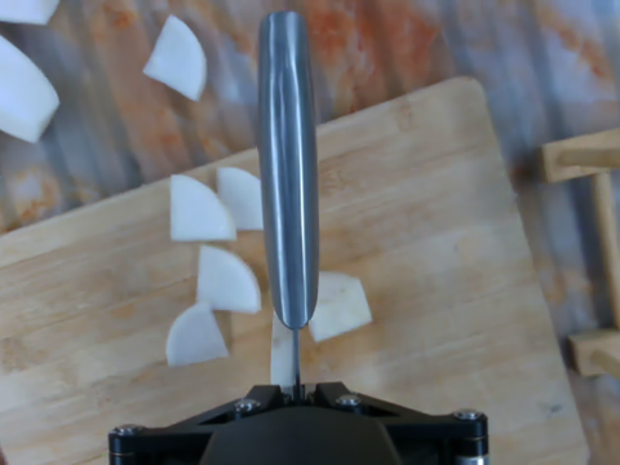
Seen from the camera, which is farther off, the knife @ column 288, row 168 or the board @ column 441, row 221?
Answer:
the board
From where this photo was taken, how far away is point column 583, row 408?
Answer:
approximately 13.8 in
Looking at this photo, what's the depth of point column 382, row 137?
Answer:
approximately 12.7 in
how far away is point column 131, row 83 from the camera in this shot
Answer:
approximately 13.5 in
